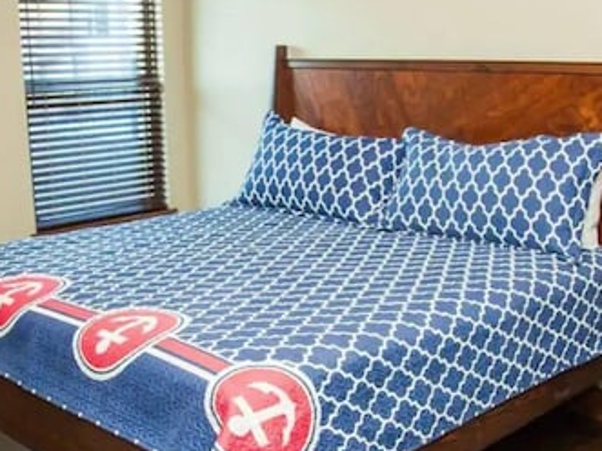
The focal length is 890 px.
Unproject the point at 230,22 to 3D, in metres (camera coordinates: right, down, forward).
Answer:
(-0.35, -0.99, 4.45)

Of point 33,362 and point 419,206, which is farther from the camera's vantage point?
point 419,206

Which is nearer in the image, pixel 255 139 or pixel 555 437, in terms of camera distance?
pixel 555 437

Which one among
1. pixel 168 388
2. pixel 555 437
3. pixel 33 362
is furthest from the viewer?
pixel 555 437

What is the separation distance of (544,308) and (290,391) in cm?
106

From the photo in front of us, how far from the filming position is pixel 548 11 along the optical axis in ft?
10.7

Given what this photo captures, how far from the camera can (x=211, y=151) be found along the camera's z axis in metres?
4.70

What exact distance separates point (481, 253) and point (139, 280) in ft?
3.69

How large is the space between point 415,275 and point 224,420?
1030 mm

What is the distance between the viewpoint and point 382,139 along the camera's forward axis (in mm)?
3640

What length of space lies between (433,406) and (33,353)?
42.0 inches

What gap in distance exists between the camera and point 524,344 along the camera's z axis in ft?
8.39

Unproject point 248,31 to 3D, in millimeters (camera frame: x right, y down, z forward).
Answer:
(-256, -931, 4375)

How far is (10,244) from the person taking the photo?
312 centimetres

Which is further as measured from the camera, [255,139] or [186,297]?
[255,139]

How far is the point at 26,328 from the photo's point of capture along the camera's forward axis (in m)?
2.39

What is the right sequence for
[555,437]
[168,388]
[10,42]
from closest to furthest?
1. [168,388]
2. [555,437]
3. [10,42]

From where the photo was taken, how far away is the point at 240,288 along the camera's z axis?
2.55 metres

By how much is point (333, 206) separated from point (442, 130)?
0.53 metres

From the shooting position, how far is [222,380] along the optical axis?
1892mm

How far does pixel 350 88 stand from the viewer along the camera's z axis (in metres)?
3.88

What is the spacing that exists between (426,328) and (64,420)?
3.23 ft

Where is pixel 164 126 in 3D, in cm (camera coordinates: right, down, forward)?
(-72, -52, 471)
